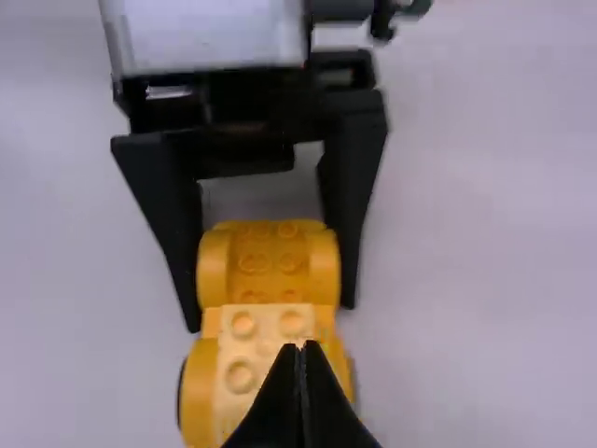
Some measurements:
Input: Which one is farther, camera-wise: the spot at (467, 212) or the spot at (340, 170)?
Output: The spot at (467, 212), I'd say.
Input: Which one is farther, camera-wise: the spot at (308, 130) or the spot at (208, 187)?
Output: The spot at (208, 187), I'd say.
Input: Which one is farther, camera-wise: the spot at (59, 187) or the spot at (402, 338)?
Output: The spot at (59, 187), I'd say.
